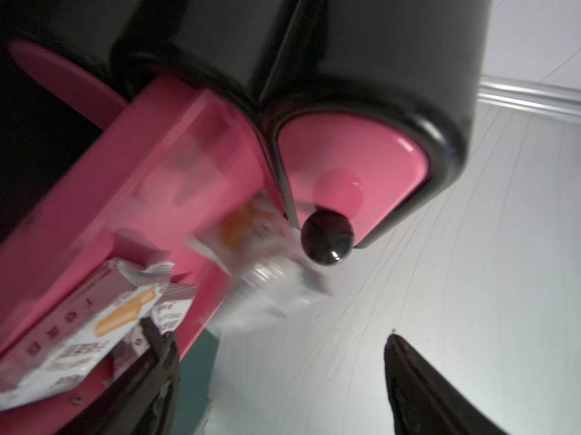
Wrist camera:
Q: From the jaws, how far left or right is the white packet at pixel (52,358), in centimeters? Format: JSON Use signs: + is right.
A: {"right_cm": -9.4}
